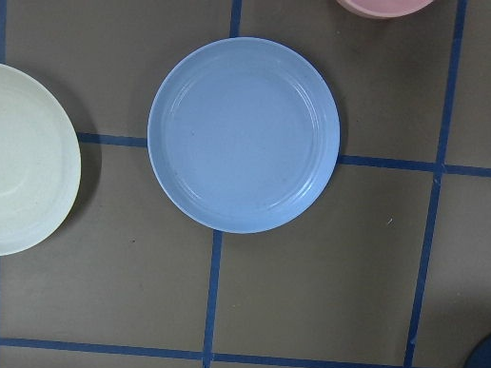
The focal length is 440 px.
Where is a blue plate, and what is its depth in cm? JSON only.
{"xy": [244, 127], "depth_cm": 47.9}
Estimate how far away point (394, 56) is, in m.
0.477
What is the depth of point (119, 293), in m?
0.509
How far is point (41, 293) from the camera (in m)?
0.507
